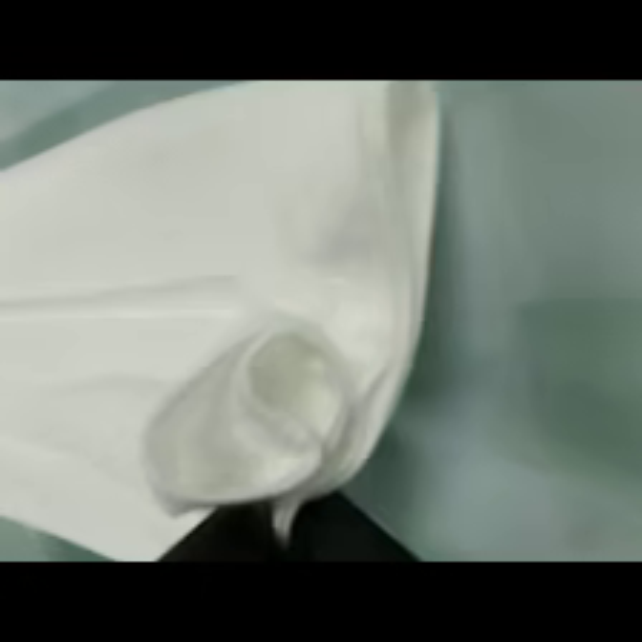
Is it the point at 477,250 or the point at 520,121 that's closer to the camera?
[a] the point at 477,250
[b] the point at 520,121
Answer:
b
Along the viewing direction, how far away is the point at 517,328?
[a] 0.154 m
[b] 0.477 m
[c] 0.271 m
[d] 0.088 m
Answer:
a
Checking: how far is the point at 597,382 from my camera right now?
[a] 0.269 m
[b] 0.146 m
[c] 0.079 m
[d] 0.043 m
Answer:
b
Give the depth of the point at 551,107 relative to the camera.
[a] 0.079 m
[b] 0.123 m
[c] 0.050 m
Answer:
b
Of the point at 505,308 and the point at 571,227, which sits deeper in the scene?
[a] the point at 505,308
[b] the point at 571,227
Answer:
a
